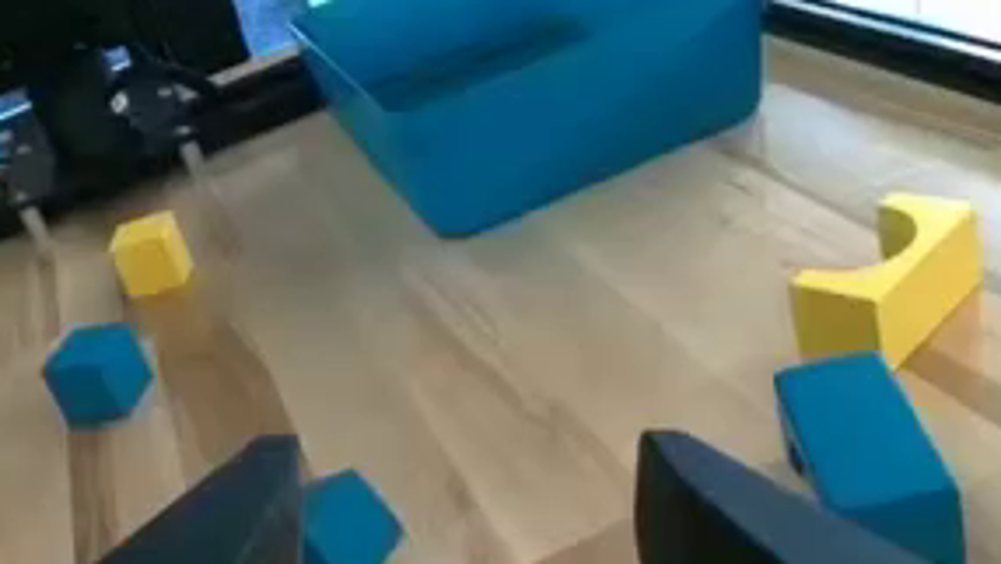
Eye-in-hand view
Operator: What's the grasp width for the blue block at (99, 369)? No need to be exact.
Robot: About 39mm.
